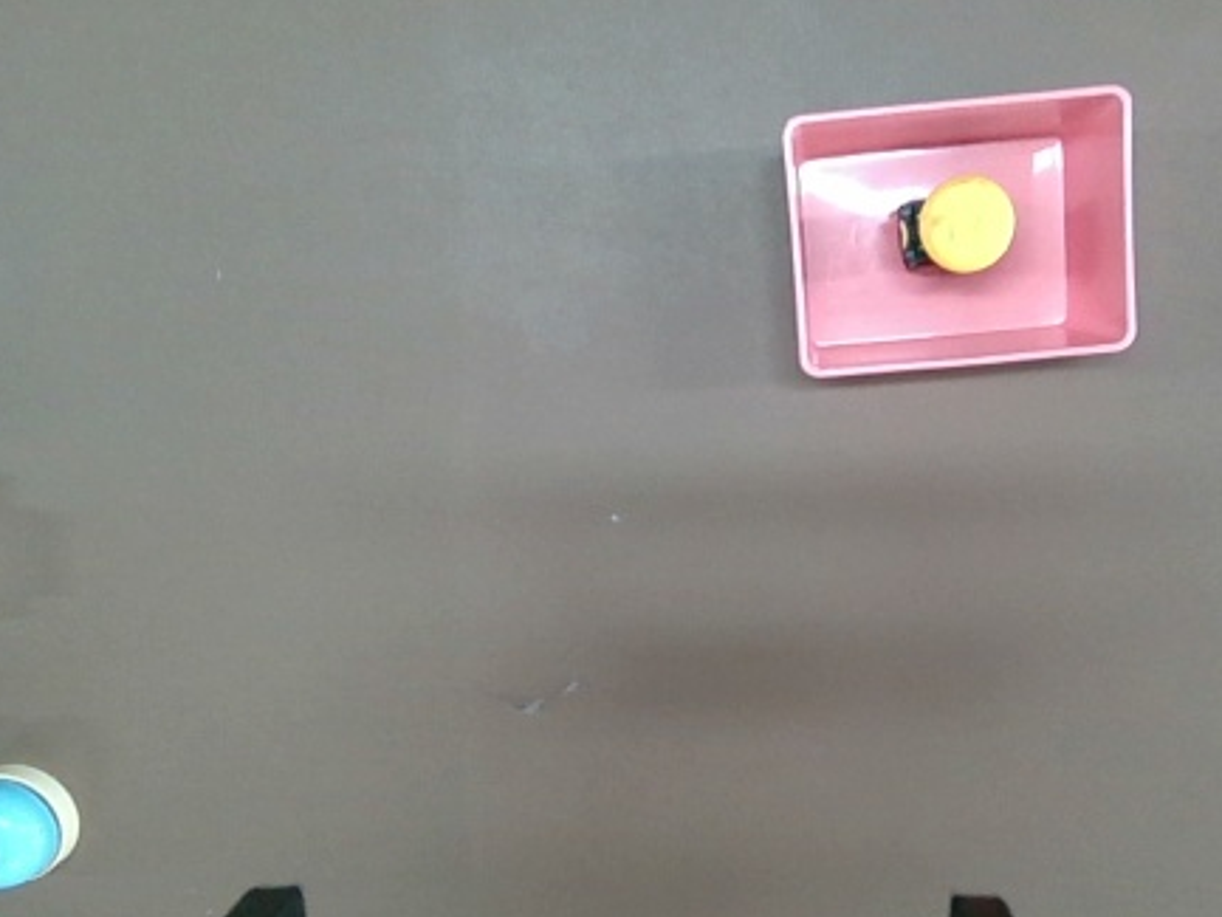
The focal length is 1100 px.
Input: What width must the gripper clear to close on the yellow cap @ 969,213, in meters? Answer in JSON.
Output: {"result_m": 0.040}
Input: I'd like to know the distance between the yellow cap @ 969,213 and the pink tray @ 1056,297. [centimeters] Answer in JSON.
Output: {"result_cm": 10.7}
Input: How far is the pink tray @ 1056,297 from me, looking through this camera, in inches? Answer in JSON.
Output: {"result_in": 20.9}
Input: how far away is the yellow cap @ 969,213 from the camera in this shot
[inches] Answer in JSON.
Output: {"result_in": 17.6}
